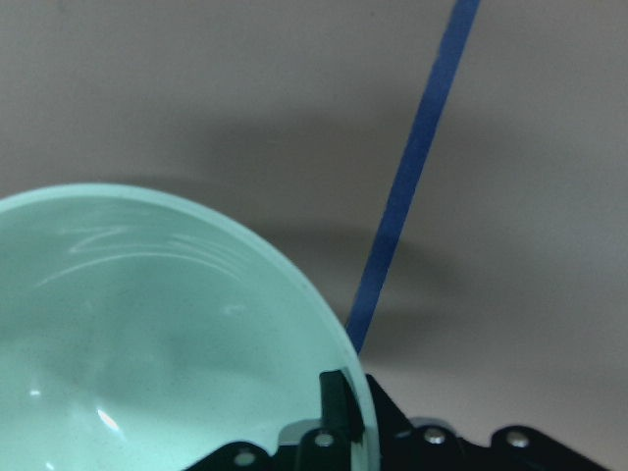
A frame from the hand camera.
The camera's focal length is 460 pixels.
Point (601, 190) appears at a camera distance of 18.5 centimeters.
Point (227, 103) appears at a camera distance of 17.5 centimeters.
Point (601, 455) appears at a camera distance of 21.3 centimeters.
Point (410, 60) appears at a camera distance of 17.4 centimeters.
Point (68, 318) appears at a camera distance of 17.8 centimeters.
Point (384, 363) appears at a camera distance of 19.8 centimeters.
